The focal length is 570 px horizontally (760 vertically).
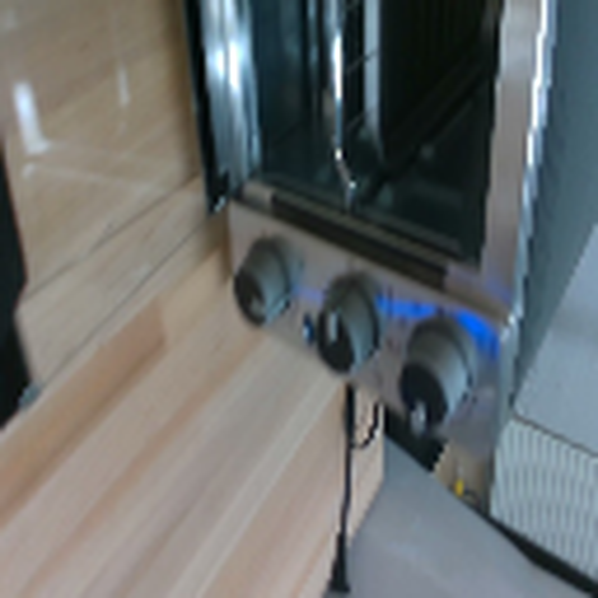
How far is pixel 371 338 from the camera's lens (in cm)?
33.7

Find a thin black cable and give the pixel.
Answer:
(348, 483)

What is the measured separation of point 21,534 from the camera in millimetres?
327

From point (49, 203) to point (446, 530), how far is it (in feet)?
2.088

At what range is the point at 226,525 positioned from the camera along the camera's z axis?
494 mm

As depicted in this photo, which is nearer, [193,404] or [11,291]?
[11,291]

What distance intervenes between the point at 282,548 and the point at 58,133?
398 mm

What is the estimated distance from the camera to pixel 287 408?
21.43 inches

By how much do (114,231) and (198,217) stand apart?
0.224 ft

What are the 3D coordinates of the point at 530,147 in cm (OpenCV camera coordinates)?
(10.2, -5.0, 25.7)

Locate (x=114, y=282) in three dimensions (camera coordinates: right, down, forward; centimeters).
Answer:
(-11.0, -0.7, 34.5)

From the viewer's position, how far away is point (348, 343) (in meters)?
0.329

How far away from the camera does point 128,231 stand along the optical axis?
0.347 m

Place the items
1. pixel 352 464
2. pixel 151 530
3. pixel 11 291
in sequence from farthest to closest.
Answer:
pixel 352 464, pixel 151 530, pixel 11 291

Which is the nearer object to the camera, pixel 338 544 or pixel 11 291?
pixel 11 291

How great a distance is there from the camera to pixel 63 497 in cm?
34.6

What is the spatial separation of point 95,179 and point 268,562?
1.166ft

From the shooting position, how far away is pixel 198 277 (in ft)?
1.334
